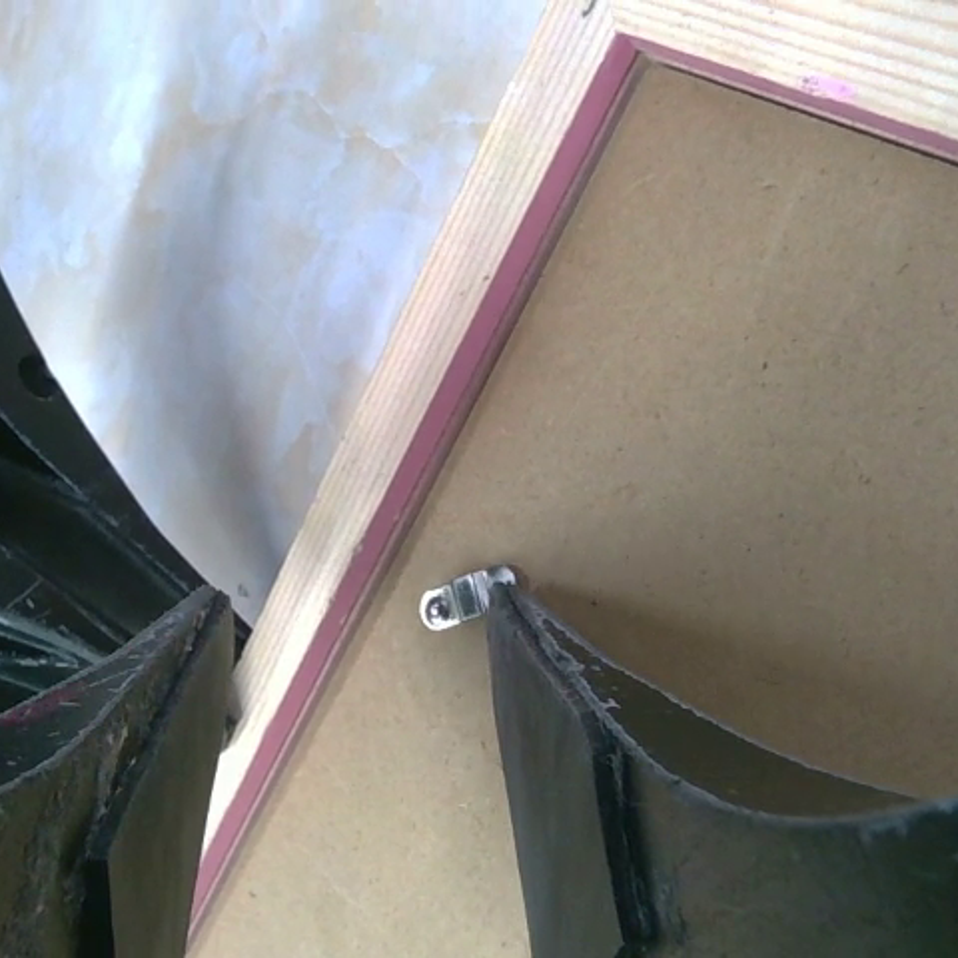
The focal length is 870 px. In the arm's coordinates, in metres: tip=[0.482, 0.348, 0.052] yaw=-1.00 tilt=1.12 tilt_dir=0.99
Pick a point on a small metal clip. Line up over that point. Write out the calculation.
Small metal clip: pixel (456, 603)
Spot straight below the gripper: (428, 600)
Error right in the picture ≈ 0.006 m
Error up in the picture ≈ 0.000 m
Picture right, in the arm's axes = (cos(yaw), sin(yaw)) = (cos(-1.00), sin(-1.00)) = (0.540, -0.841)
Picture up, in the arm's axes = (-sin(yaw), cos(yaw)) = (0.841, 0.540)
Move = error right × picture right + error up × picture up = 0.006 × (0.540, -0.841) + 0.000 × (0.841, 0.540) = (0.003, -0.005) m
New position = tip + move = (0.482, 0.348) + (0.003, -0.005) = (0.485, 0.343) m
Length of the move = √(0.003² + (-0.005)²) = 0.006 m
Already lined up (within 0.02 m)? 0.006 < 0.02, so yes
